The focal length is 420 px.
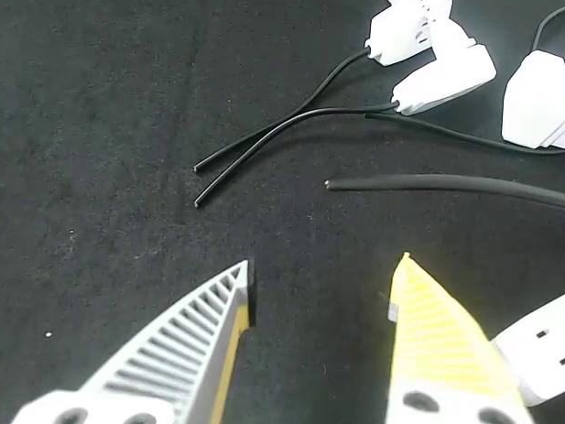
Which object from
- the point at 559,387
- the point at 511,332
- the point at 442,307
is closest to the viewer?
the point at 442,307

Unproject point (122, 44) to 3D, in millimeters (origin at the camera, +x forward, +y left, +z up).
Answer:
(271, 105, 110)

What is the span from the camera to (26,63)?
26.4 centimetres

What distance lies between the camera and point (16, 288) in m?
0.199

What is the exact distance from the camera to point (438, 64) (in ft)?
0.744

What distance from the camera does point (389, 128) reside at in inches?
9.49

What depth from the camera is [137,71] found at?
26.0cm

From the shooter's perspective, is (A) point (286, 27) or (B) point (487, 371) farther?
(A) point (286, 27)

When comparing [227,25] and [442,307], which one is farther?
[227,25]

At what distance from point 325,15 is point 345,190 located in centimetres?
13.8

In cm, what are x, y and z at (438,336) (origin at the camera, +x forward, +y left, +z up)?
(9.5, -3.5, -2.8)

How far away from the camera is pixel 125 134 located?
0.239 m

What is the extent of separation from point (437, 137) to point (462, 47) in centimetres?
5.1

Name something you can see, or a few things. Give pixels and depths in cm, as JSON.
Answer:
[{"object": "socket", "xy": [540, 352], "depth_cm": 15.8}]

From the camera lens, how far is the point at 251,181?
22.5 centimetres

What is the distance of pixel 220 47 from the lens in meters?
0.270

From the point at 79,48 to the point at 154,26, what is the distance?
0.167ft

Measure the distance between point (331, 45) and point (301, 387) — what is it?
206 millimetres
